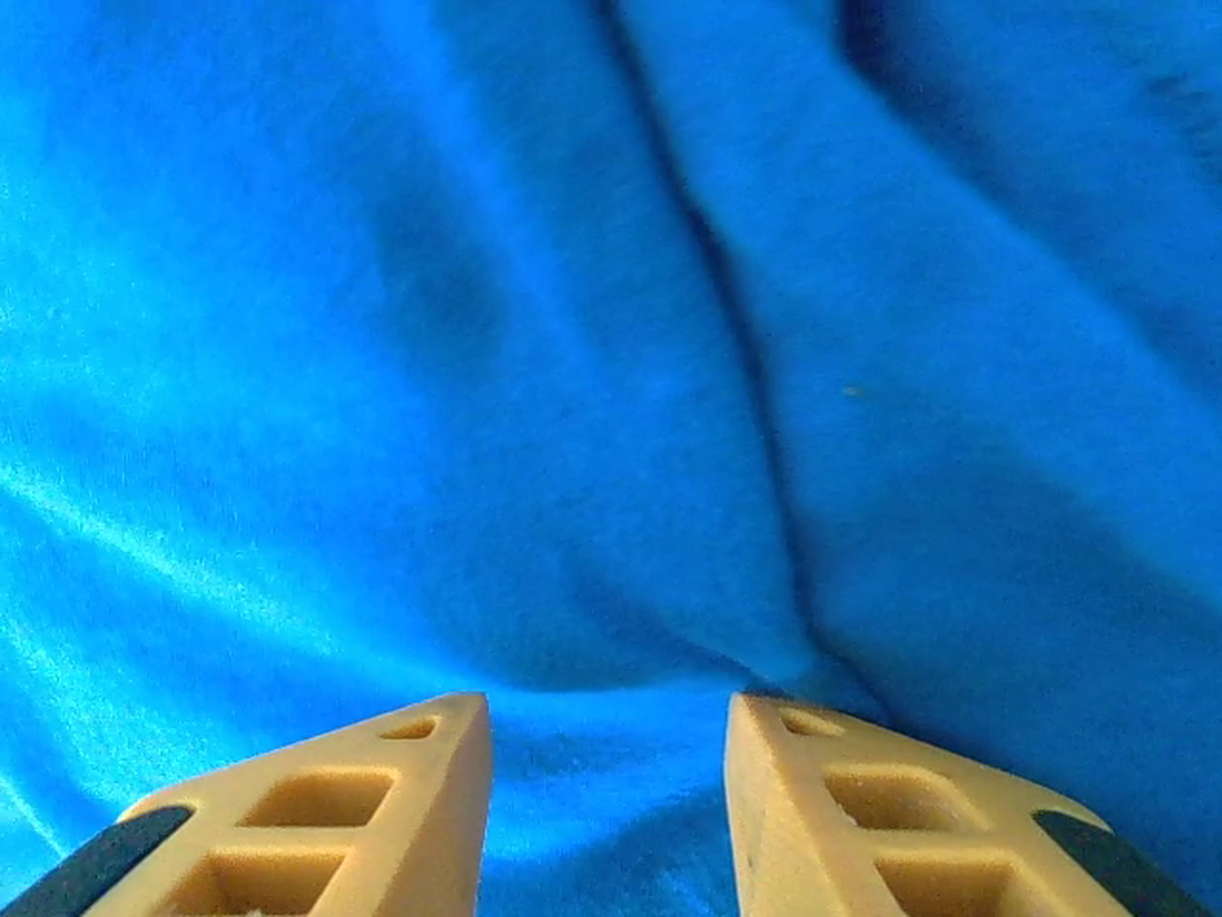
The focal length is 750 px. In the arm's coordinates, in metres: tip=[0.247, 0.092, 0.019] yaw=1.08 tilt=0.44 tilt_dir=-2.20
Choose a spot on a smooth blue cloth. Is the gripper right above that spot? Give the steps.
Smooth blue cloth: at (608, 367)
Where the gripper would land: (625, 704)
Gap right in the picture ≈ -0.002 m
Gap up in the picture ≈ 0.046 m
Picture right, in the arm's axes = (cos(yaw), sin(yaw)) = (cos(1.08), sin(1.08)) = (0.471, 0.882)
Picture up, in the arm's axes = (-sin(yaw), cos(yaw)) = (-0.882, 0.471)
Move = gap right * picture right + gap up * picture up = -0.002 * (0.471, 0.882) + 0.046 * (-0.882, 0.471) = (-0.042, 0.020) m
Goal = tip + move = (0.247, 0.092) + (-0.042, 0.020) = (0.205, 0.112) m
Distance to move = sqrt((-0.042)^2 + 0.020^2) = 0.047 m
Lined up (within 0.02 m)? 0.047 >= 0.02, so no
